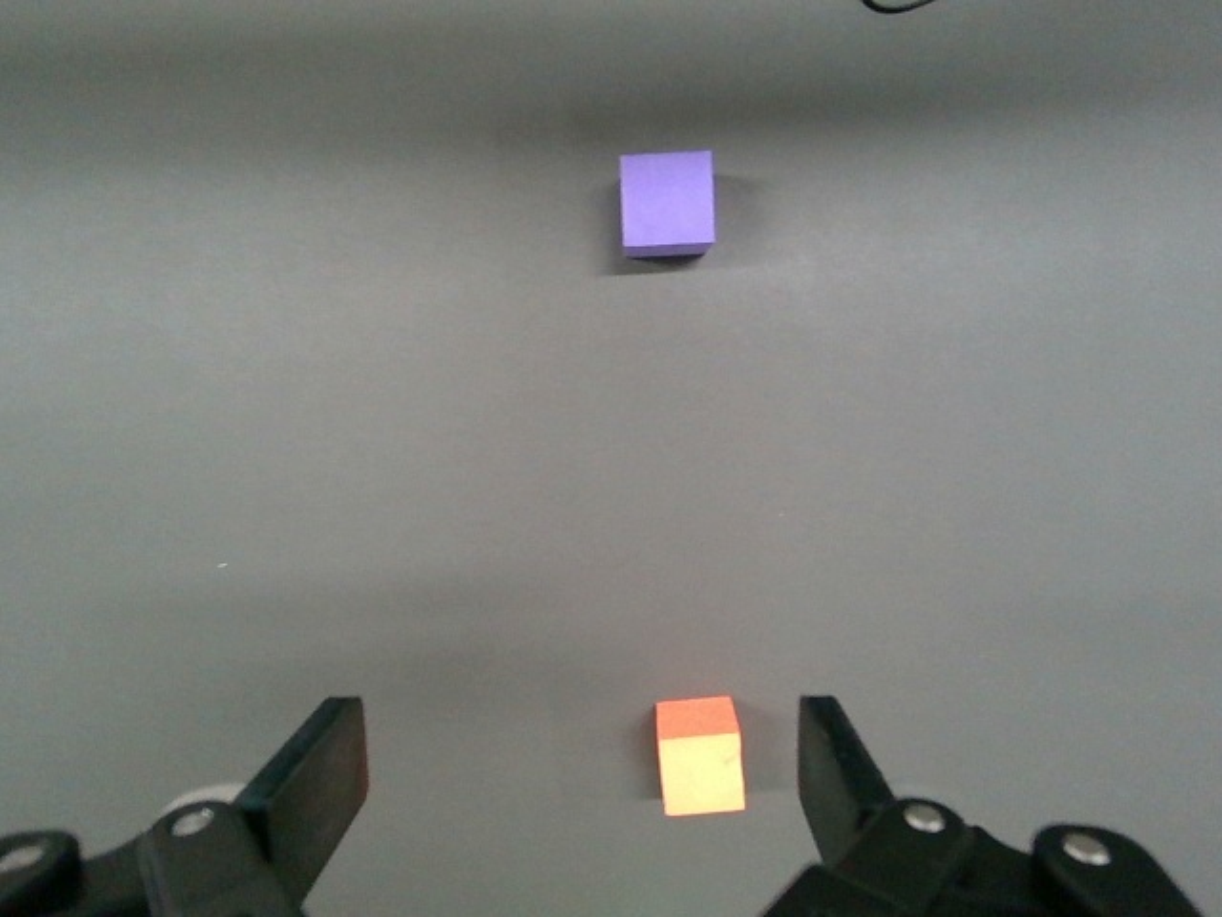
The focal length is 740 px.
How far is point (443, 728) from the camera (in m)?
0.62
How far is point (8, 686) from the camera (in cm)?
62.2
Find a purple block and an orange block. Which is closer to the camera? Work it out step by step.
Purple block: pixel (667, 201), depth ≈ 49.6 cm
Orange block: pixel (699, 755), depth ≈ 55.0 cm
Comparison: 49.6 < 55.0
Closer to the camera: purple block
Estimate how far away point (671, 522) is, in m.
0.59
